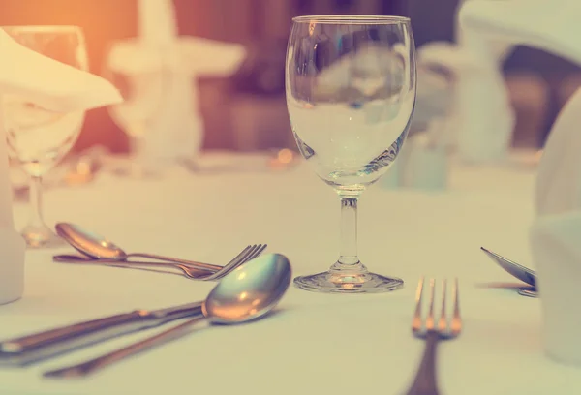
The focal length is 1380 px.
Q: Need to know how much deeper the surface at (291, 87) is than the spoon handle seen at (124, 351). [centimeters] Answer in JSON.
A: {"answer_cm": 12.5}
Q: Estimate how far from the lens the wine glass seen at (350, 118) is. [centimeters] Answer in JSON.
A: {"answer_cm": 79.1}
Q: Tell me the distance between the wine glass seen at (350, 118) and the fork seen at (181, 267). [centimeters] Answer in JSON.
A: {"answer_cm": 14.4}
Q: The fork seen at (181, 267) is how far from the camera? [centimeters] Answer in JSON.
A: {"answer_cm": 84.3}
Q: From the camera, how far is the surface at (384, 307)? [centimeters] Answer in JSON.
A: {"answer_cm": 76.5}
